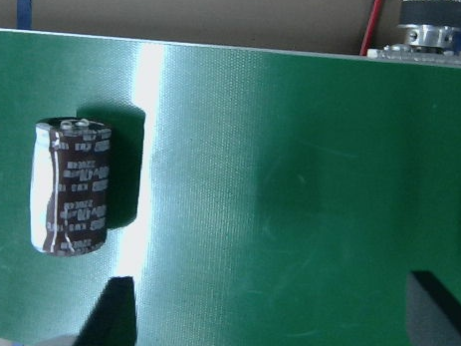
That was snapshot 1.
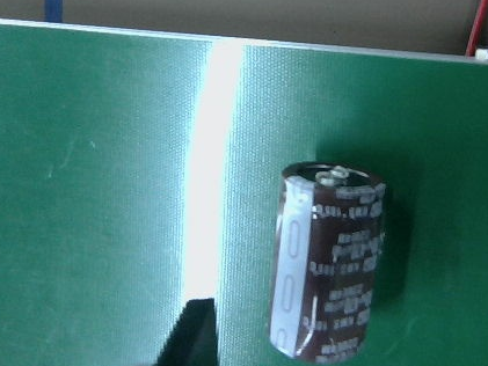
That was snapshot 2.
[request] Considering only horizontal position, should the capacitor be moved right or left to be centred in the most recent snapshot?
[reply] left
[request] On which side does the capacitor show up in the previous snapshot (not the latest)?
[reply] left
